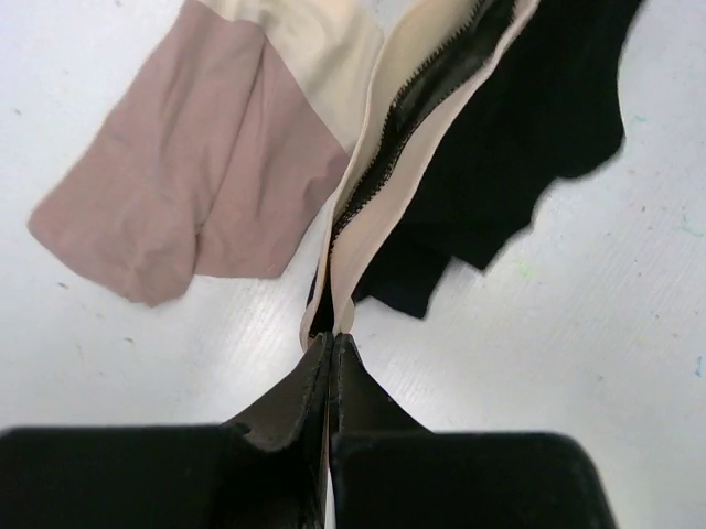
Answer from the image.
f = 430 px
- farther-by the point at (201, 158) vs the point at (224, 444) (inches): 11
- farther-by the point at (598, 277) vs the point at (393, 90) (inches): 6
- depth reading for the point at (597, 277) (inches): 13
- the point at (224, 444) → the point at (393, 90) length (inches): 7
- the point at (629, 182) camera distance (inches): 13
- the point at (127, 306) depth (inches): 12
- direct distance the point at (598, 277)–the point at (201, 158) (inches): 12
